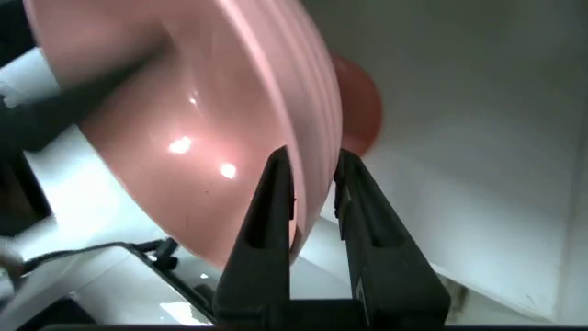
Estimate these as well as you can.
Point (522, 279) and point (421, 103) differ in depth, and the closer of them is point (522, 279).
Between point (520, 96) and point (185, 106), the nearer to the camera turns out to be point (185, 106).
The picture puts point (458, 200) at a depth of 259 millimetres.
In this image, the depth of point (482, 127) is roughly 286 millimetres.
The estimated distance from point (378, 167) to point (522, 279) is 136 millimetres.
Between point (520, 96) and point (482, 127), the distance is 54 millimetres.
